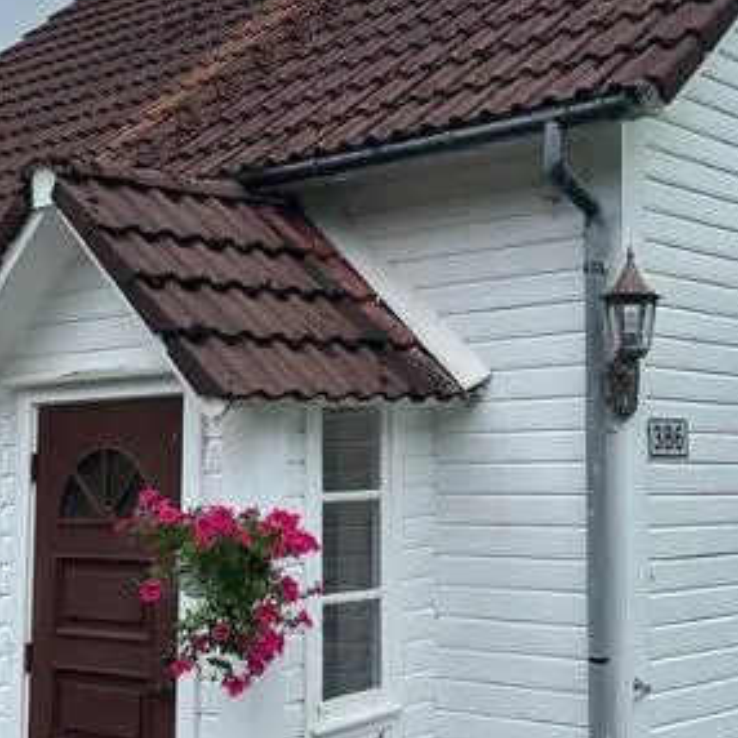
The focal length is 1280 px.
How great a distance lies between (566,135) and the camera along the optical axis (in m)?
5.01

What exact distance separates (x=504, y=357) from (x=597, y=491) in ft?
2.46

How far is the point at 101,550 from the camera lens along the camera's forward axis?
17.9 feet

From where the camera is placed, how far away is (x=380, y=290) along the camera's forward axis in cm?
565

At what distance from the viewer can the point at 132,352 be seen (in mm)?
5182

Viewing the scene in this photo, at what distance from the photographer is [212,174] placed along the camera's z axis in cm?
590

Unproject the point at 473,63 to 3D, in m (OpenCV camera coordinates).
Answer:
(0.46, -1.33, 5.52)

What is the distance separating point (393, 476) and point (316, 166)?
54.0 inches

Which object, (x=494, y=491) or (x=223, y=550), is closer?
(x=223, y=550)

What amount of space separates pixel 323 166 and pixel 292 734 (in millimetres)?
2334

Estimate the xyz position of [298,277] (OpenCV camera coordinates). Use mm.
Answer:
(-290, -381, 5360)

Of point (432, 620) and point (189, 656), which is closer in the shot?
point (189, 656)

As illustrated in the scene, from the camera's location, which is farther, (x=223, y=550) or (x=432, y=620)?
(x=432, y=620)

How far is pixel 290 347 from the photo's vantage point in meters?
4.86

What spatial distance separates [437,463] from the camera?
5.52 meters

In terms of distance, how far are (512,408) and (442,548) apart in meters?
0.69

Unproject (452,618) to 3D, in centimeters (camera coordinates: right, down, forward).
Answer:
(36, 105, 541)

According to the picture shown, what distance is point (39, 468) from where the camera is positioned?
5695 millimetres

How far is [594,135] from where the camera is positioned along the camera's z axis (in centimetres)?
496

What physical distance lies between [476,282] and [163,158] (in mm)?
1904

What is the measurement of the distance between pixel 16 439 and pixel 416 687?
2.05 meters
